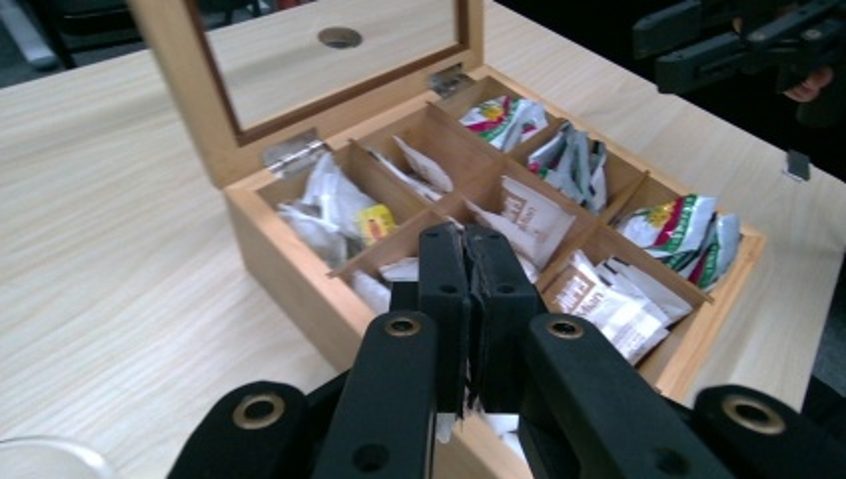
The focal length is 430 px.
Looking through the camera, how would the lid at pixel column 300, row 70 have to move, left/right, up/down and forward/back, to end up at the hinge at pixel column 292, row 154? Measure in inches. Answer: Left 0.2 inches; down 1.9 inches; back 0.0 inches.
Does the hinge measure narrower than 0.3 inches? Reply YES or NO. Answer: NO.
